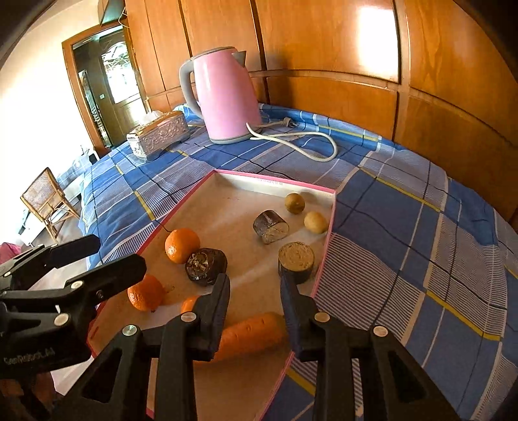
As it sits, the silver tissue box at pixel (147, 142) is 0.081 meters tall.
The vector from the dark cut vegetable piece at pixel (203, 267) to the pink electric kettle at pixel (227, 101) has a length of 0.371 meters.
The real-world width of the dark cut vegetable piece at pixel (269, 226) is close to 0.031 meters.
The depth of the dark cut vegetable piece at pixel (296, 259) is 0.175 meters.
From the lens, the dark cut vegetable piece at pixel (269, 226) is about 0.204 meters away.
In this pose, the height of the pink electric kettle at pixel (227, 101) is 0.215 meters.
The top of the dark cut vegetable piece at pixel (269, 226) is 0.034 meters above the bed.
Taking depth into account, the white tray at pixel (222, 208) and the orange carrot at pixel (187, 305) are 0.151 meters apart.
